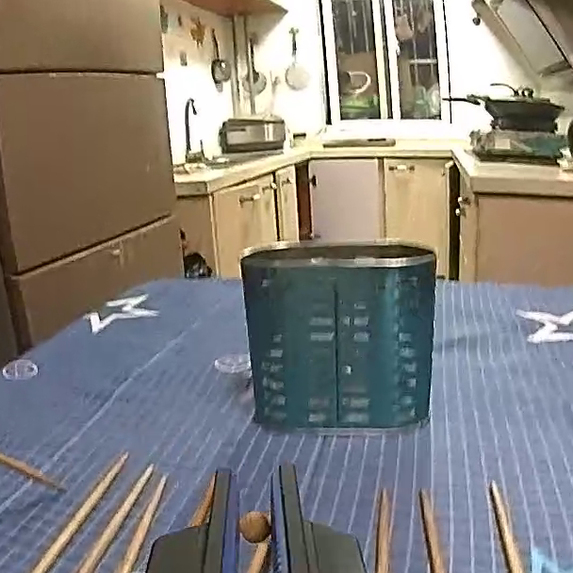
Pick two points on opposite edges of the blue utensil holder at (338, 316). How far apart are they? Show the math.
Actual size ≈ 14.4 cm
Edges: (249, 335), (433, 335)
Size in the image = 433 - 249 = 184 px
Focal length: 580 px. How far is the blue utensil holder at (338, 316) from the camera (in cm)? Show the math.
Depth = focal length · actual size / size in the image = 580 · 14.4 / 184 = 45.4 cm
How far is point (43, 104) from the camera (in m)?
0.935
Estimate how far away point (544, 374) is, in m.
0.516
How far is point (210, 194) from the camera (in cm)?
179.8
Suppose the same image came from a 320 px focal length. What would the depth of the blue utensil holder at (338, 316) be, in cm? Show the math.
Depth = focal length · actual size / size in the image = 320 · 14.4 / 184 = 25.0 cm
